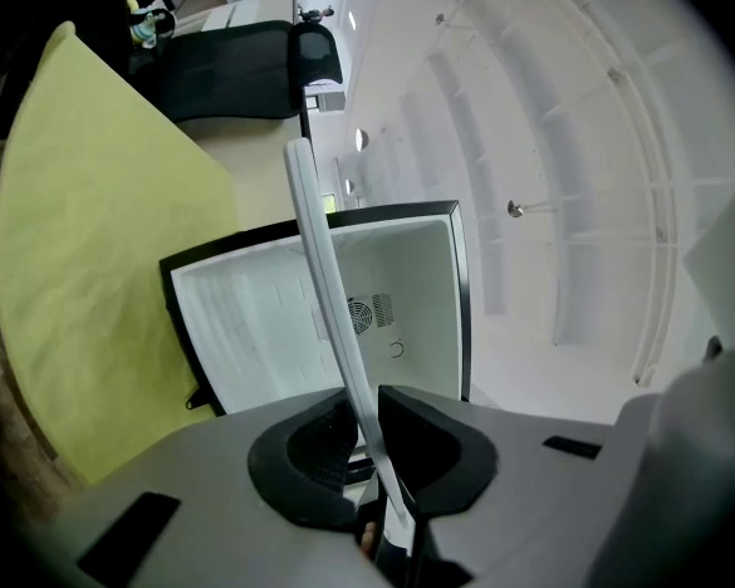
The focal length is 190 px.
> From the camera, how far is the point at 268,392 in cm?
39.7 centimetres from the camera.
> Is the point at 461,318 at a shallower depth than the point at 255,274?
Yes
> Pick the nearer of the point at 465,395 and the point at 265,319.
The closer one is the point at 465,395.
